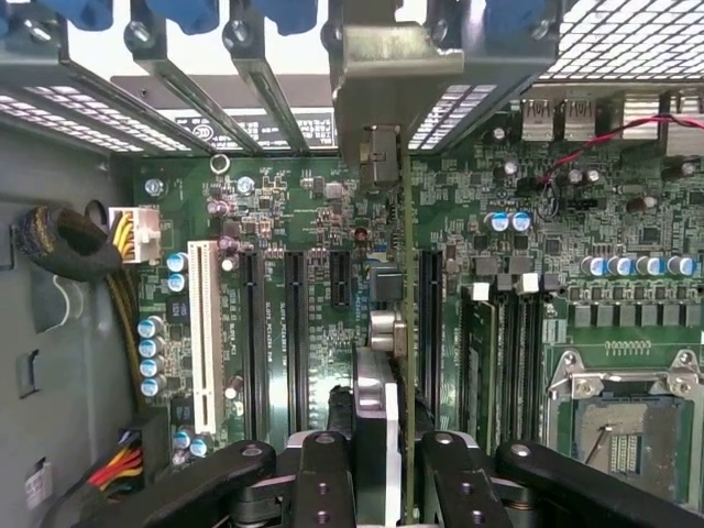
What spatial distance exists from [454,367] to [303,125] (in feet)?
0.42

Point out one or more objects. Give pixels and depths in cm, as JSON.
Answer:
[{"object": "motherboard", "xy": [276, 210], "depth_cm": 19.7}, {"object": "gpu", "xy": [406, 331], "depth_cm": 12.0}]

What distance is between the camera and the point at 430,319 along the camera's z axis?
0.20 m

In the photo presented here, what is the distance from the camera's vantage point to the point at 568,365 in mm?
203

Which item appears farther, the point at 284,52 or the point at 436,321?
the point at 436,321

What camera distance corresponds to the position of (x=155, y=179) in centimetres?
19.5

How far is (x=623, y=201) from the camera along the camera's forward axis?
0.649 ft

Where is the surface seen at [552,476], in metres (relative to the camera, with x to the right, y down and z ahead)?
(0.042, 0.043, 0.089)

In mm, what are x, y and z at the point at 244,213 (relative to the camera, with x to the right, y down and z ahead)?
(-48, -25, 197)

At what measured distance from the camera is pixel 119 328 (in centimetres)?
19.5

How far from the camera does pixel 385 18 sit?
86 mm

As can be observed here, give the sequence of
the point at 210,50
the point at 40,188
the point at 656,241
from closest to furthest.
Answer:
1. the point at 210,50
2. the point at 40,188
3. the point at 656,241

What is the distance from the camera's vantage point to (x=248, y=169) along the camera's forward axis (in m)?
0.20

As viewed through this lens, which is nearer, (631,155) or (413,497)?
(413,497)

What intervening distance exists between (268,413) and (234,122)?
13.1 centimetres

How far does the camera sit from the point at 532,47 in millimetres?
88

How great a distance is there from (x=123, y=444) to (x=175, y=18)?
16.5 centimetres

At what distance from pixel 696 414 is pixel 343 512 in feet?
0.70
